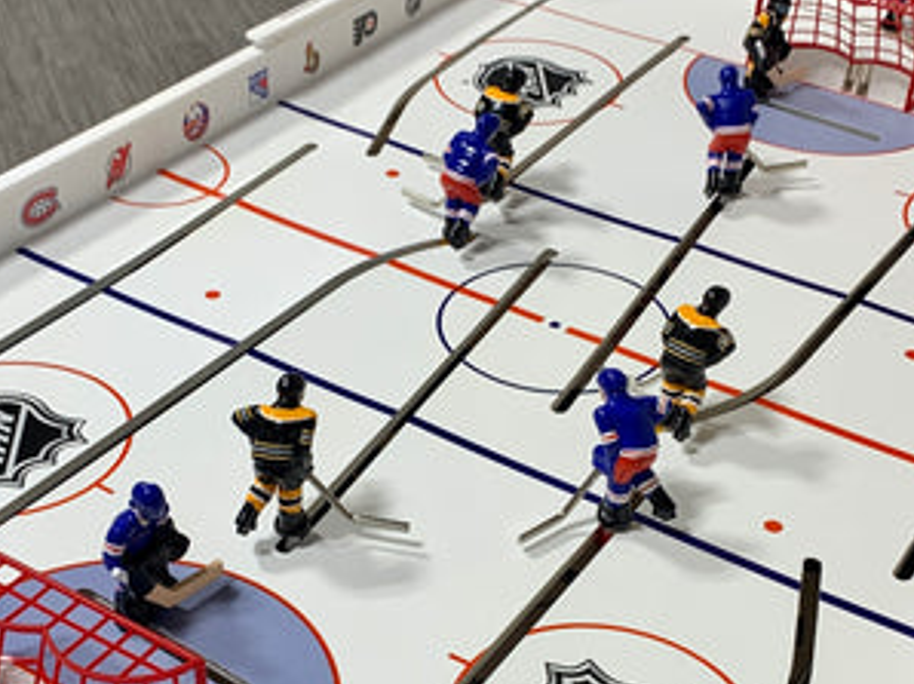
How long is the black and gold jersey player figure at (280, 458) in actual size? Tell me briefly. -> Somewhere around 2 in.
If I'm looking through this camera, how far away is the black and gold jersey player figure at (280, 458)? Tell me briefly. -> The camera is 29 in from the black and gold jersey player figure at (280, 458).
